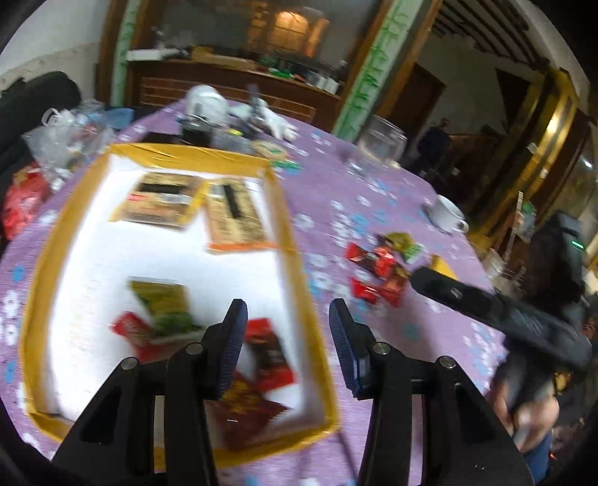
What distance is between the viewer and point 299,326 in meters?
0.19

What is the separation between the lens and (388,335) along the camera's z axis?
0.753 ft

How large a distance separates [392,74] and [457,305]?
140.9 cm

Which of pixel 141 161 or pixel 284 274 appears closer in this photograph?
pixel 284 274

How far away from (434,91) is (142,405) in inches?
215.28

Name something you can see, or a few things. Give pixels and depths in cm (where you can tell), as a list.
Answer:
- white cup (447, 215): 44.9 cm
- yellow-rimmed white tray (288, 239): 22.2 cm
- glass mug (378, 153)

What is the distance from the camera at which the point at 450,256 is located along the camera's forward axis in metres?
0.42

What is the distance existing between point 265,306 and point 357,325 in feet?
0.41

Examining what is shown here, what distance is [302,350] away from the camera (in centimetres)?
18.1

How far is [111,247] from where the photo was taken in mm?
179

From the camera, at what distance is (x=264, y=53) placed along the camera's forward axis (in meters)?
0.96

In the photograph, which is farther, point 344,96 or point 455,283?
point 344,96

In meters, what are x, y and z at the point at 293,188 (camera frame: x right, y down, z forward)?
(0.009, -0.089, 0.358)

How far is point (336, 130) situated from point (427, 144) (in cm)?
229.6

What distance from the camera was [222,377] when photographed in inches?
2.64

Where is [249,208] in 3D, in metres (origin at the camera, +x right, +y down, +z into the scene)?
(-0.043, -0.040, 0.252)

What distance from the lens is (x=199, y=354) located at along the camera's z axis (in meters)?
0.07

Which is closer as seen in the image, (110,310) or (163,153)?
(110,310)
